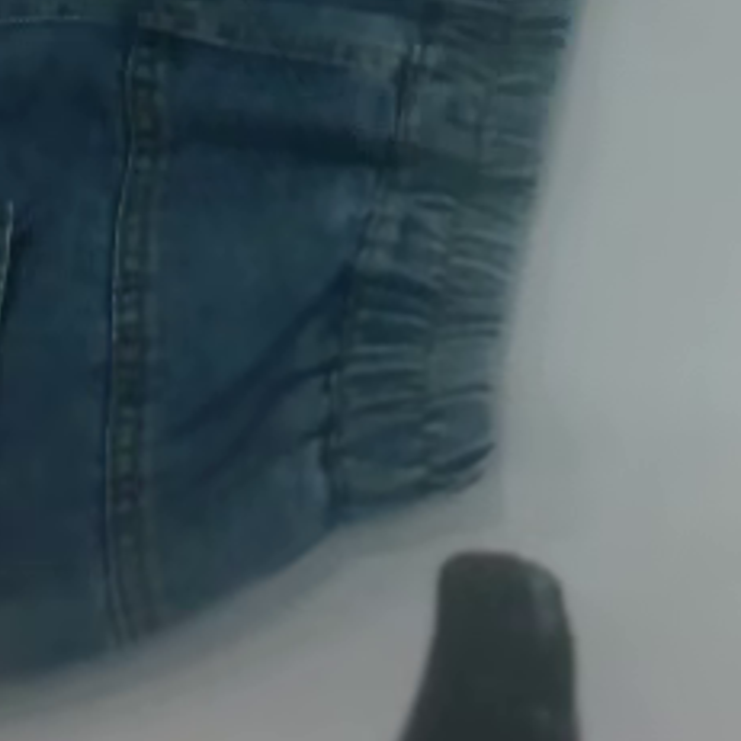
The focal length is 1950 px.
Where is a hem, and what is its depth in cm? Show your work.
Position in the image: (441, 258)
Opposite edges: (384, 180), (528, 210)
Span in pixels = sqrt((528 - 384)**2 + (210 - 180)**2) = 147 px
Physical span ~ 4.1 cm
Depth = focal length * physical span / span in pixels = 1950 * 4.1 / 147 = 54.4 cm
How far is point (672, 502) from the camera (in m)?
0.485
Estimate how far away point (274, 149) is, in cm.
54.5
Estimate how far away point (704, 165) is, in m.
0.552
